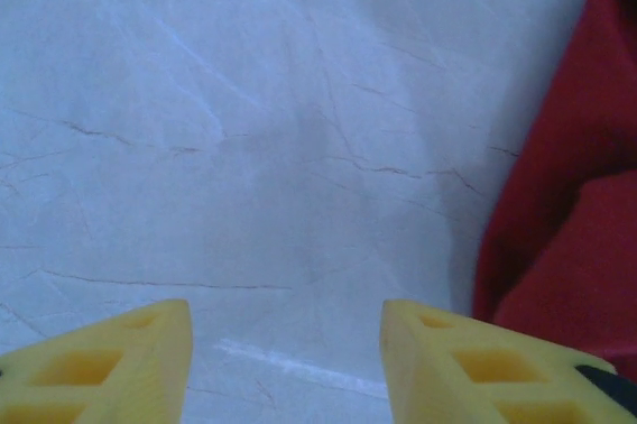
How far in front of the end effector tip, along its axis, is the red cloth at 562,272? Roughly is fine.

3 centimeters

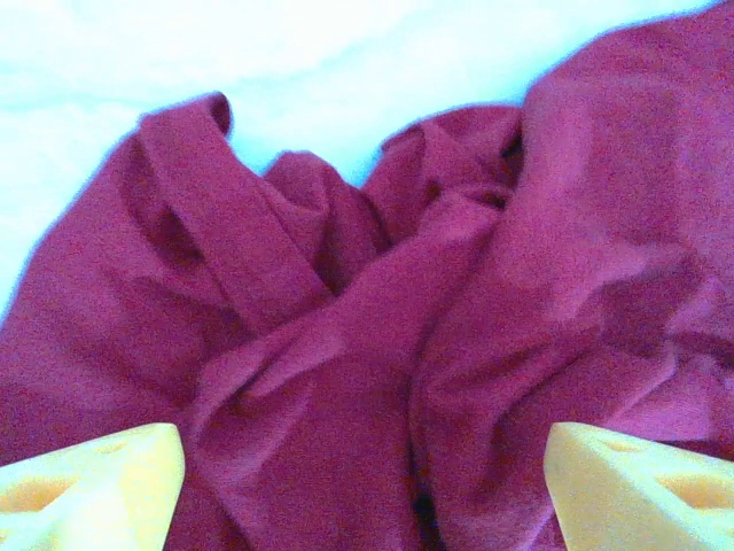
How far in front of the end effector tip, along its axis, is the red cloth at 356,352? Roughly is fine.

4 centimeters

